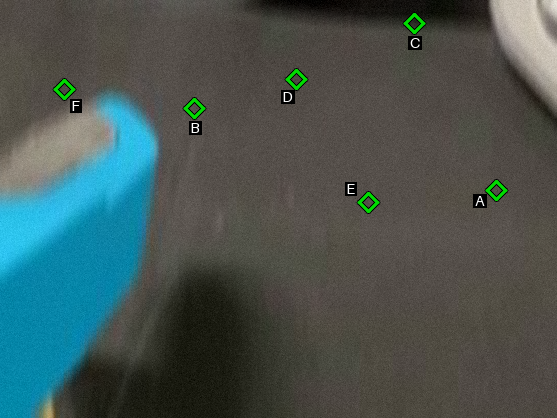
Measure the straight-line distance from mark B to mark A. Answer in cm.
About 9.3cm, straight-line.
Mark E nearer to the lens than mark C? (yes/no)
Yes
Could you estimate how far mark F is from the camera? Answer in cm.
The depth is 27.6cm.
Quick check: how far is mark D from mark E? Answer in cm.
Approximately 6.0cm.
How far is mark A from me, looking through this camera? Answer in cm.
Around 25.2cm.
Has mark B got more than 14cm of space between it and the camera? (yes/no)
Yes
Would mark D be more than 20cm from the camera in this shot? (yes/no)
Yes
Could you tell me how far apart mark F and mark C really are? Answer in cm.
I'd say 12.2cm.
